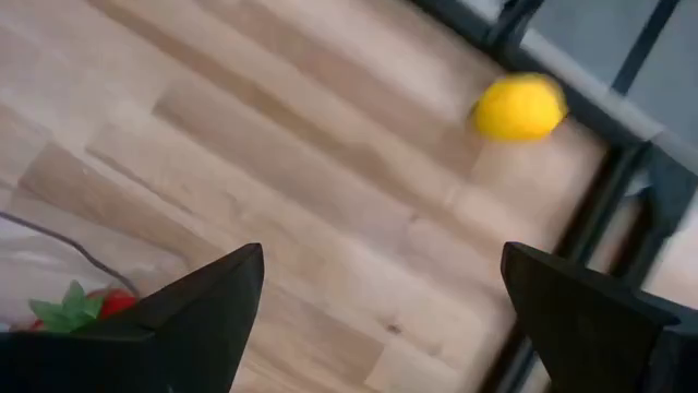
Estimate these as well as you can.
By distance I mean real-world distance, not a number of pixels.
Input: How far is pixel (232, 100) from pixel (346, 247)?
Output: 14.0 cm
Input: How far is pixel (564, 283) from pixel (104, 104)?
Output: 29.9 cm
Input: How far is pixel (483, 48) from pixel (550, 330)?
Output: 26.1 cm
